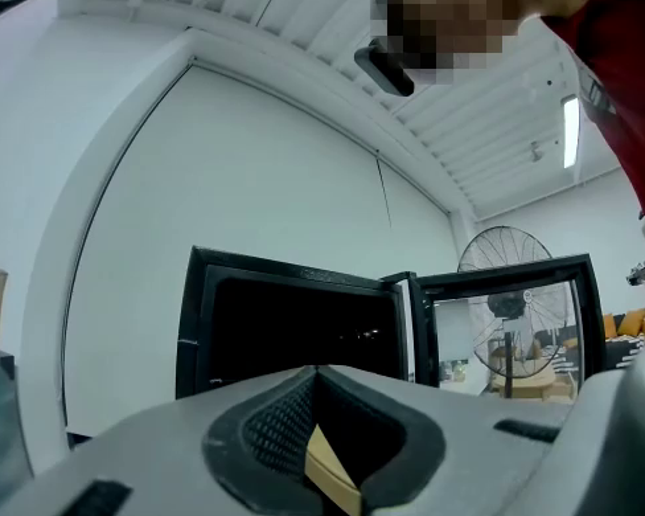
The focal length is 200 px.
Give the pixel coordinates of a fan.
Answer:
[506,262]

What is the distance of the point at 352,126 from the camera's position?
181.1 cm

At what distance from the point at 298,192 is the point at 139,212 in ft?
2.84

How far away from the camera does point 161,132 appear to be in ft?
2.57

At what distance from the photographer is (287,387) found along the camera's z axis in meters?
0.08

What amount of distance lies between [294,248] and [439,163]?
110.01 inches

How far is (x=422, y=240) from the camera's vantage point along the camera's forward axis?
218.1cm

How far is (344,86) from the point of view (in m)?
1.56

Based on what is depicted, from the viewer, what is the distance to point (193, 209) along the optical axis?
806 mm

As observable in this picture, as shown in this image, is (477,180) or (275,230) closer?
(275,230)

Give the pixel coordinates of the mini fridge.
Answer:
[284,328]

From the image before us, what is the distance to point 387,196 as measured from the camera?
194.4 centimetres

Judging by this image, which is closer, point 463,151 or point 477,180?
point 463,151

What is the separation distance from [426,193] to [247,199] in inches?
106.54

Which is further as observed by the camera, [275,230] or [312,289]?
[275,230]

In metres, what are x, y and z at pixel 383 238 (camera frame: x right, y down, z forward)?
(0.521, -0.165, 1.662)

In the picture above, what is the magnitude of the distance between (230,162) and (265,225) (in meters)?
0.42

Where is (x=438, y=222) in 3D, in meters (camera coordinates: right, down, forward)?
(1.708, -0.531, 2.739)

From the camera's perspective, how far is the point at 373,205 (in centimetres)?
171.3
